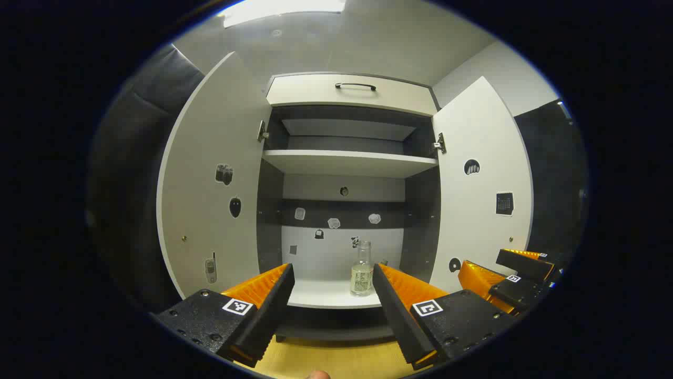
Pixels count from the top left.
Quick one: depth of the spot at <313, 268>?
Around 59.3 centimetres.
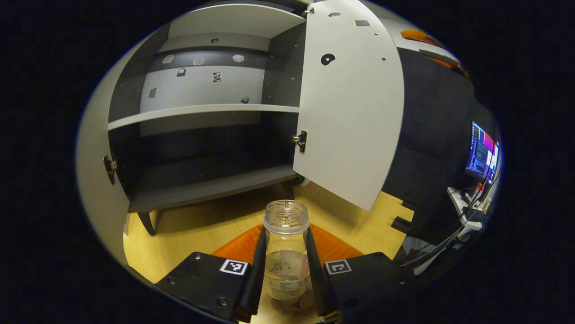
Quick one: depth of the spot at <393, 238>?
Around 29.9 centimetres.
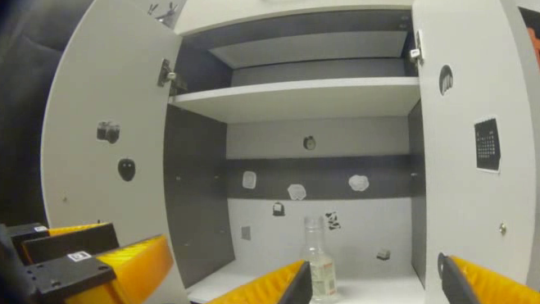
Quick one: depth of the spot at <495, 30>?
Around 11.0 centimetres.
